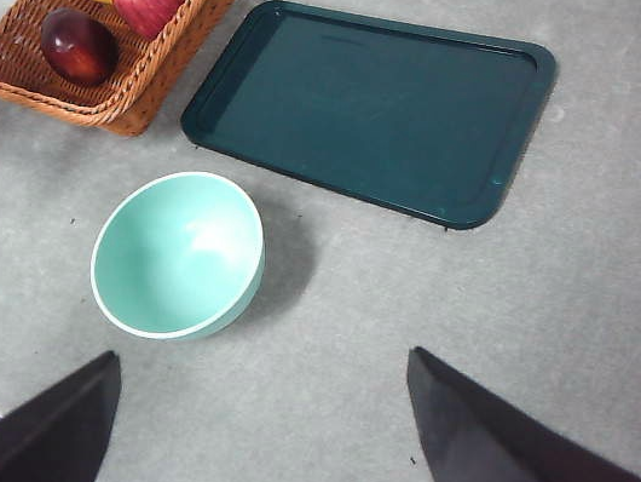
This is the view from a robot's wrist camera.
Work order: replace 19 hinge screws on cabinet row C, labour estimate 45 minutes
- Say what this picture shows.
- A gripper is held over a grey surface with a mint-coloured bowl, a dark green tray and a woven basket holding what look like fruits.
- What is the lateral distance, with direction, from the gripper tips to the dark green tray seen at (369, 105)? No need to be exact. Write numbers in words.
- right eight centimetres
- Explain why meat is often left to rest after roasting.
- Resting helps the meat keep its juices when it is sliced.
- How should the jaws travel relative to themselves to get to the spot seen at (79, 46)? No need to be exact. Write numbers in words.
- left sixteen centimetres, up five centimetres, forward forty-one centimetres
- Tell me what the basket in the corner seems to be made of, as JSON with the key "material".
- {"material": "wicker"}
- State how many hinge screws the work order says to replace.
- 19 hinge screws
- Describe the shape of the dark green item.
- It is a rectangle with rounded corners.
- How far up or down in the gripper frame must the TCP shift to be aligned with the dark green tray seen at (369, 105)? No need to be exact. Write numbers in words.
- up one centimetre
